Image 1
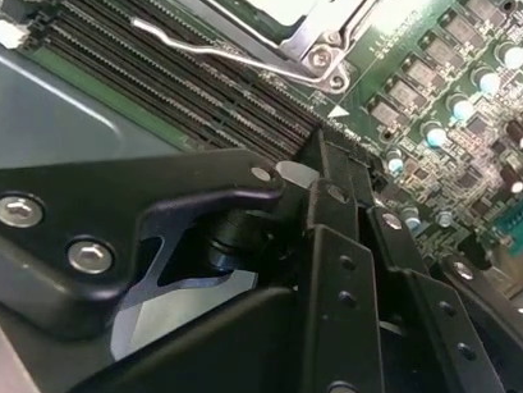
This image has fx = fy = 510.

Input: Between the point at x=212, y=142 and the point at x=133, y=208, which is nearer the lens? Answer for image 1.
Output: point at x=133, y=208
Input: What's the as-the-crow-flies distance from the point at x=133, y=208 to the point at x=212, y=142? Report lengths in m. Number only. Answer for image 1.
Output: 0.133
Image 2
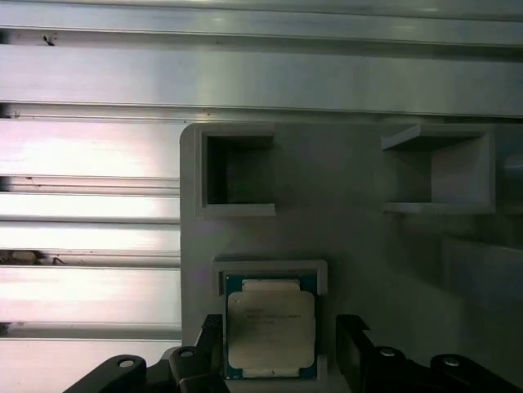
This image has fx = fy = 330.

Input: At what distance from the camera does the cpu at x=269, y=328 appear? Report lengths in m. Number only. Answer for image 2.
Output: 0.157
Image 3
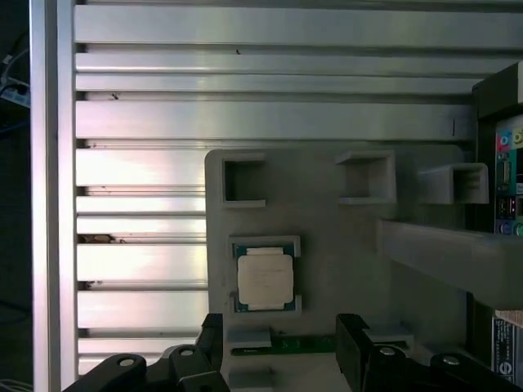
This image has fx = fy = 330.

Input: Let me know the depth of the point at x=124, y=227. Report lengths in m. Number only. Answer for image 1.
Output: 0.082
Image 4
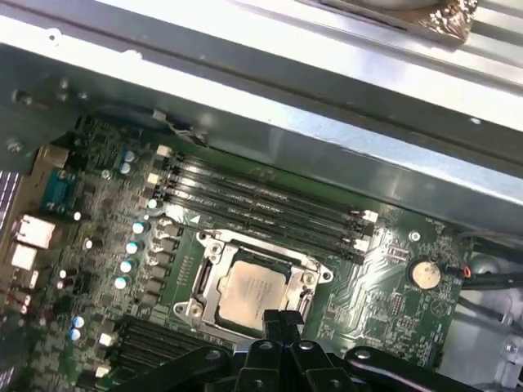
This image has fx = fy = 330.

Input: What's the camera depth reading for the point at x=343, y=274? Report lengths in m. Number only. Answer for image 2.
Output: 0.173
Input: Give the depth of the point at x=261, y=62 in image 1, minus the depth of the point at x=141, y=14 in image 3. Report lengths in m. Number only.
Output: -0.068
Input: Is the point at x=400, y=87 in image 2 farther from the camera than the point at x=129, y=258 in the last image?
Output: Nope
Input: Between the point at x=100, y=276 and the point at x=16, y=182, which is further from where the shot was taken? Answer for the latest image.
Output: point at x=100, y=276
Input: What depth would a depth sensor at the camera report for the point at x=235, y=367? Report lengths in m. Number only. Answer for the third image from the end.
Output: 0.157
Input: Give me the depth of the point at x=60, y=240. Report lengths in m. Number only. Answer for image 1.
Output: 0.074
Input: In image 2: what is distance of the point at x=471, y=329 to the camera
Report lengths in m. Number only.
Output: 0.176
